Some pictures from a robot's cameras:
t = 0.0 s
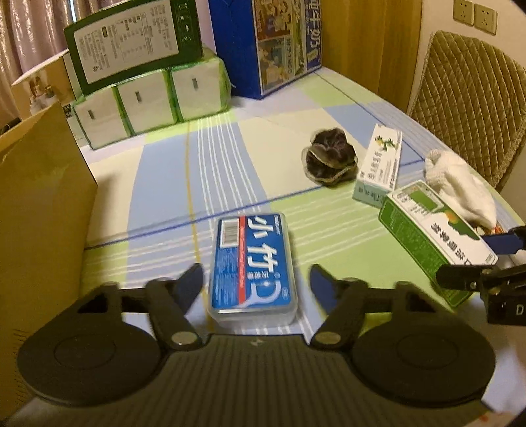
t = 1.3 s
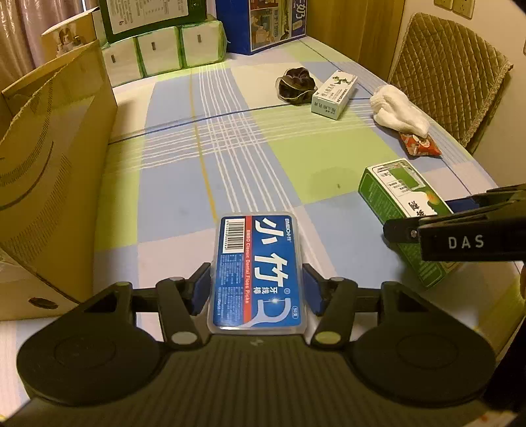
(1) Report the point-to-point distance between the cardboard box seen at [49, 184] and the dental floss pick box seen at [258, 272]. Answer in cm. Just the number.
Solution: 15.8
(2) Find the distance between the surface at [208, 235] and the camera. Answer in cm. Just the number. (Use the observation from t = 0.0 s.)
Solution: 21.6
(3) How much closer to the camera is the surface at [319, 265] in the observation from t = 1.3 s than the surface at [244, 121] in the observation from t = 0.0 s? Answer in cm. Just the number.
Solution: 17.8
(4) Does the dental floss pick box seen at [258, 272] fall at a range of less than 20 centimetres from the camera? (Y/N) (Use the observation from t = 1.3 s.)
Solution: Y
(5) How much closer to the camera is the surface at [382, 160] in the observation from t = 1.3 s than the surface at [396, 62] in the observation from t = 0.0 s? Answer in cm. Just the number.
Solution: 39.3
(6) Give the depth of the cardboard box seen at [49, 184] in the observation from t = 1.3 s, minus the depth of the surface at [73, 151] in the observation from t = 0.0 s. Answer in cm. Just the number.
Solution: -9.1
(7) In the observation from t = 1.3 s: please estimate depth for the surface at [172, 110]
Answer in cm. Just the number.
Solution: 32.2
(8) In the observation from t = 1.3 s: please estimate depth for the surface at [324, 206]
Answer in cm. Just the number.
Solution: 21.3
